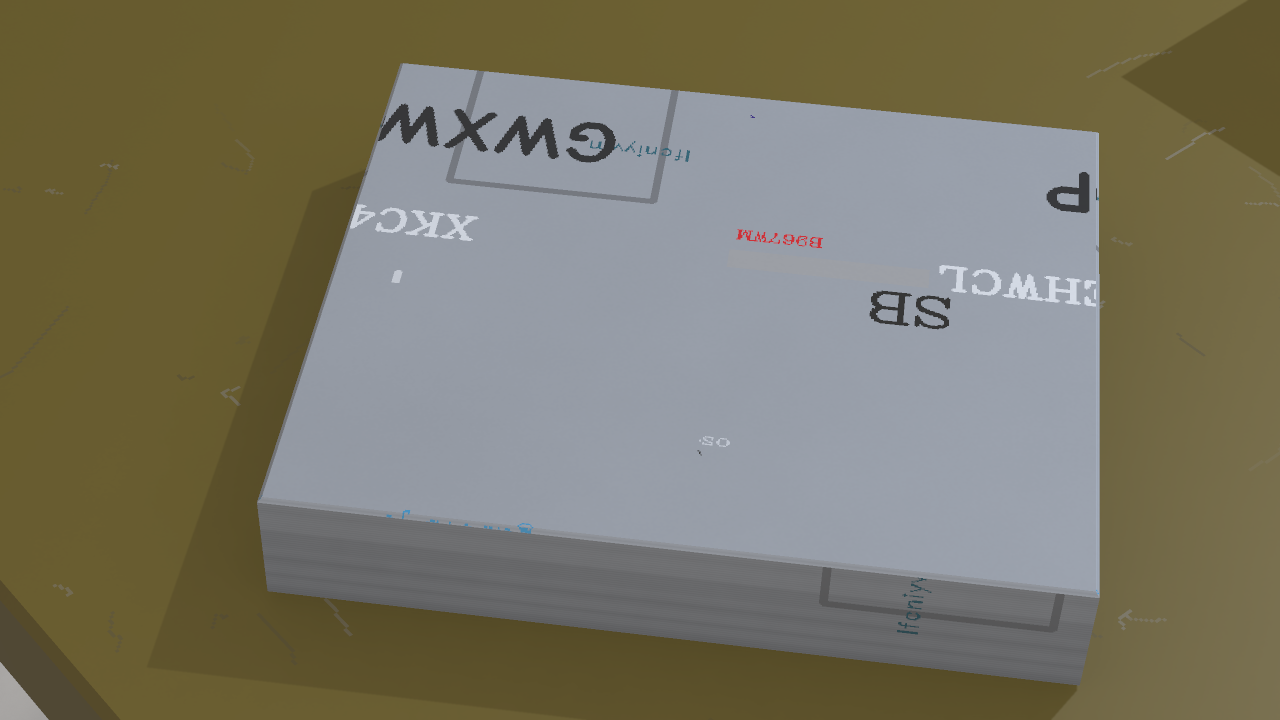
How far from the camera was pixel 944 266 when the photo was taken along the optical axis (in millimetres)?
519

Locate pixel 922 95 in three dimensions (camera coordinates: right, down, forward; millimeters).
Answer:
(68, -63, 604)

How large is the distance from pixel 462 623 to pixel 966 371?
0.110 metres

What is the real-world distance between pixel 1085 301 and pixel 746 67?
13.1cm

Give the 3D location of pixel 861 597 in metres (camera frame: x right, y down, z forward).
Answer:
(0.041, 0.044, 0.465)

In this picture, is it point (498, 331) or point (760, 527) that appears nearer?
point (760, 527)

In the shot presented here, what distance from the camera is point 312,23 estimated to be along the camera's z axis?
2.029 feet

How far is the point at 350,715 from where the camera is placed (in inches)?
18.34

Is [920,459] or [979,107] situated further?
[979,107]

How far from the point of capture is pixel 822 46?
0.617 meters

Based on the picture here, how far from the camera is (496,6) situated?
2.051 feet

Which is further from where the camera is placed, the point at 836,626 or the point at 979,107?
the point at 979,107

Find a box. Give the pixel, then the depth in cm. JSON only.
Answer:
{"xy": [708, 376], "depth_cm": 49.4}

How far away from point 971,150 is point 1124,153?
6.0 centimetres

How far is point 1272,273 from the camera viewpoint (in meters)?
0.560

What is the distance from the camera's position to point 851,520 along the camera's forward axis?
1.535ft

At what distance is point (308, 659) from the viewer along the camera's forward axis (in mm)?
475
